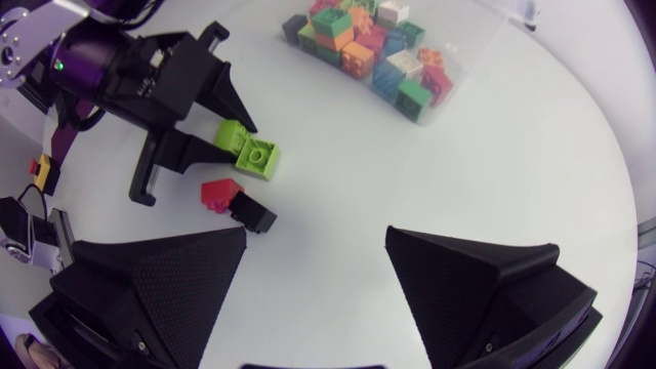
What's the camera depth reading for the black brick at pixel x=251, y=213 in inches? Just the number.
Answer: 7.2
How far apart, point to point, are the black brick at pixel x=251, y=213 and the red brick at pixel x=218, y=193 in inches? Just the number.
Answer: 1.4
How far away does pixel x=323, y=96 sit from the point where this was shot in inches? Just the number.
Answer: 10.0
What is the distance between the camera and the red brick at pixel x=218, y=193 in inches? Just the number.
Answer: 7.5
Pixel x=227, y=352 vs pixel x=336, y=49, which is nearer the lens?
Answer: pixel x=227, y=352
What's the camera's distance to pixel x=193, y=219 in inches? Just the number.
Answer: 8.5
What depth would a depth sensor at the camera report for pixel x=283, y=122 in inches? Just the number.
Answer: 9.7
